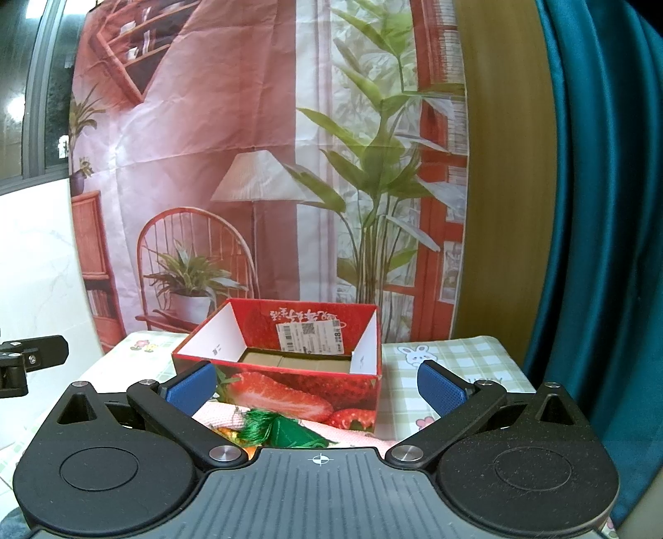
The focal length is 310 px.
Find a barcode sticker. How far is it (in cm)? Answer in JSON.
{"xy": [321, 336], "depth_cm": 62.5}
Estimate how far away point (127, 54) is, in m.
0.625
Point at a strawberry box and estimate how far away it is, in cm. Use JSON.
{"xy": [302, 360], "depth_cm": 63.9}
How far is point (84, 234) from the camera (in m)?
0.872
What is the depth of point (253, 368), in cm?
40.6
